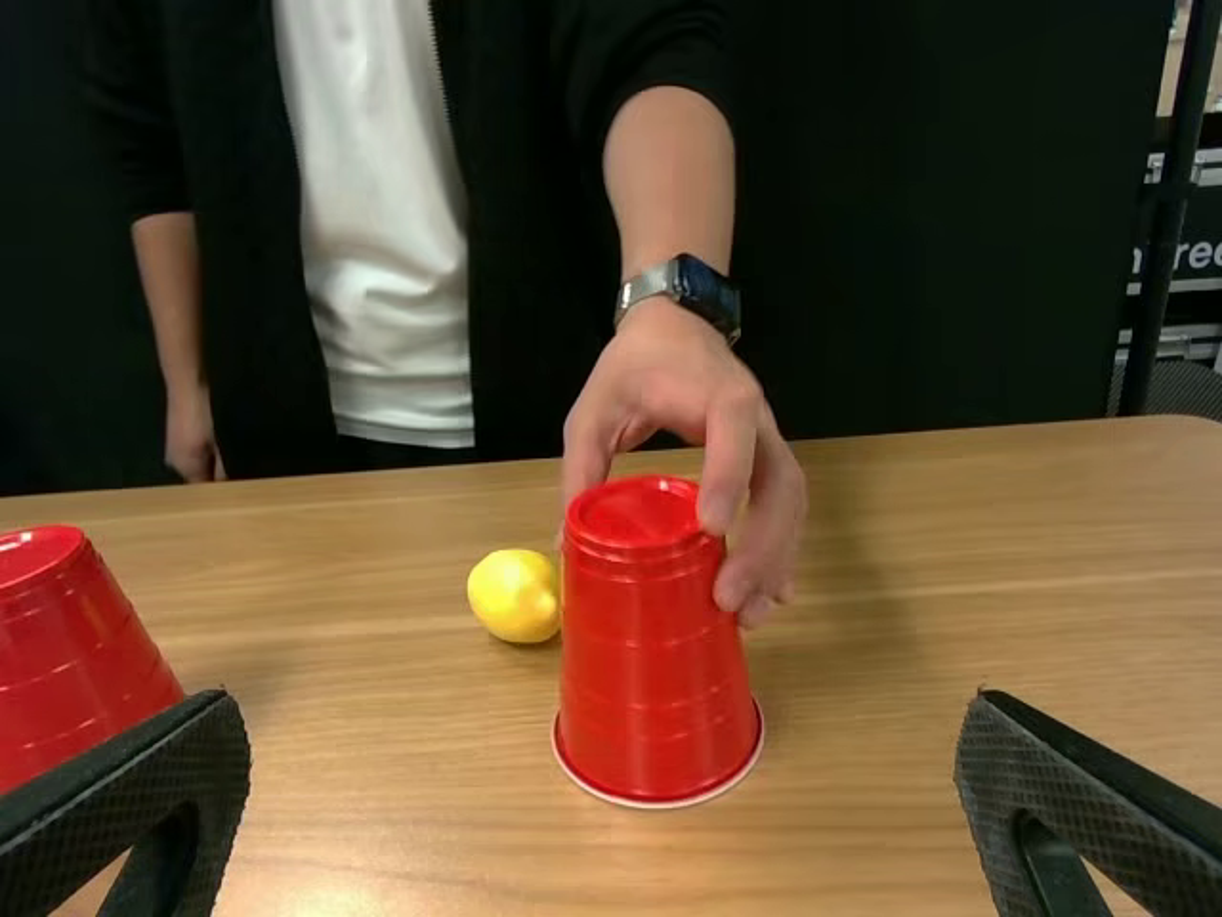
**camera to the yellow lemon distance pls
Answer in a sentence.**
The yellow lemon has a depth from the camera of 0.39 m.

